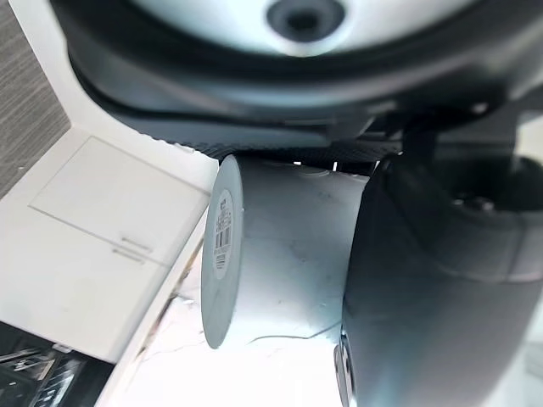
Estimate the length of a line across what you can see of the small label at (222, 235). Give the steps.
Physical size: about 2.8 cm
Endpoints: (220, 278), (225, 190)
Apparent size = sqrt((225 - 220)^2 + (278 - 190)^2) = 88 px
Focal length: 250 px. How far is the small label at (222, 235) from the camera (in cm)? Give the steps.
Distance = focal length * physical size / apparent size = 250 * 2.8 / 88 = 8.0 cm
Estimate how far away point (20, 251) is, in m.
1.031
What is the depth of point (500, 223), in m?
0.040
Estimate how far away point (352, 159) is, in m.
0.083
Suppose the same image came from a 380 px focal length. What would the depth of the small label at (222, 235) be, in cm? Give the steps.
Distance = focal length * physical size / apparent size = 380 * 2.8 / 88 = 12.1 cm
